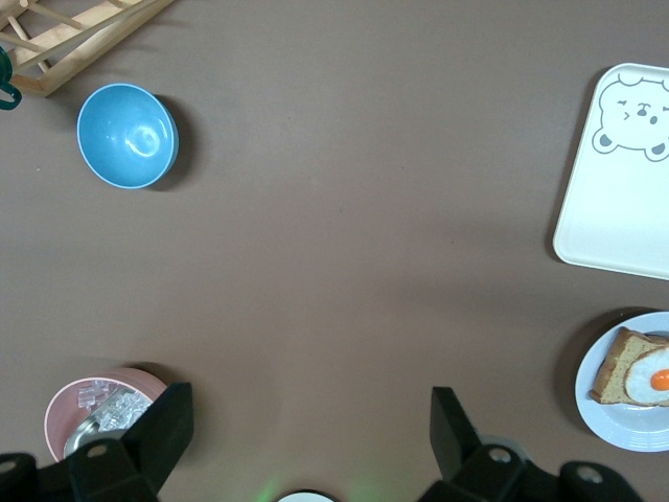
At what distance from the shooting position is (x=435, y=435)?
14.5 cm

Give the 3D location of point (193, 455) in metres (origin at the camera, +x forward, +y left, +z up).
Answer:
(0.691, 0.247, -0.343)

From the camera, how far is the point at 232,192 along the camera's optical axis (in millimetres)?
592

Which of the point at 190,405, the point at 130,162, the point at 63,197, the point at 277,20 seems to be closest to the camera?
the point at 190,405

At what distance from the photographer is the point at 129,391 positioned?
62.4 centimetres

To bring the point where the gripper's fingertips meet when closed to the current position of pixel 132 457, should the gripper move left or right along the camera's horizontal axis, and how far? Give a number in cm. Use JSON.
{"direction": "left", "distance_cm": 4.7}

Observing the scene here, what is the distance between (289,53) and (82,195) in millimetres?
374

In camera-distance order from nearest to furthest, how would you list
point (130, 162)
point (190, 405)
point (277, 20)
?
point (190, 405)
point (277, 20)
point (130, 162)

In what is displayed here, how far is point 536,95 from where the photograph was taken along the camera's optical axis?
0.54 m

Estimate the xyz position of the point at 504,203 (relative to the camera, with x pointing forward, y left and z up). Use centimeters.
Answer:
(56.8, -23.4, 7.3)

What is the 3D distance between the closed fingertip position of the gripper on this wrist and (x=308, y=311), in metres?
0.46

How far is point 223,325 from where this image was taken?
637mm

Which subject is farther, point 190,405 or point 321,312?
point 321,312

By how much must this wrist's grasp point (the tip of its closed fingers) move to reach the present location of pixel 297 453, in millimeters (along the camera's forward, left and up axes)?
(511, 57, -269)

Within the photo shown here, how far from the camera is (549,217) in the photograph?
1.862 feet

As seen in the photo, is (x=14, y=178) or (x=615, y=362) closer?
(x=615, y=362)

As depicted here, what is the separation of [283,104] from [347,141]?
0.10 metres

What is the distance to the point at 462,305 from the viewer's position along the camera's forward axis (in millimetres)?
603

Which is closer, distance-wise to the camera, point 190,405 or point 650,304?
point 190,405

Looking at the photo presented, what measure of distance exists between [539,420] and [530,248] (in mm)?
280

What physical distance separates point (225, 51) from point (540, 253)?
525mm

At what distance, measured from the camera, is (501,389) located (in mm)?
627

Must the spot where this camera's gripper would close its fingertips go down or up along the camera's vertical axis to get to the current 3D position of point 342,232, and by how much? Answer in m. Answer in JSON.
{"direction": "up", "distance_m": 0.096}

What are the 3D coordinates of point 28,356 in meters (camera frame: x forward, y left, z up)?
(0.673, 0.518, -0.168)

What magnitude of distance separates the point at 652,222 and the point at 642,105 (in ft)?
0.52

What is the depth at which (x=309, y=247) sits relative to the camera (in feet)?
1.97

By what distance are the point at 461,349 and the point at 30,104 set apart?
734 millimetres
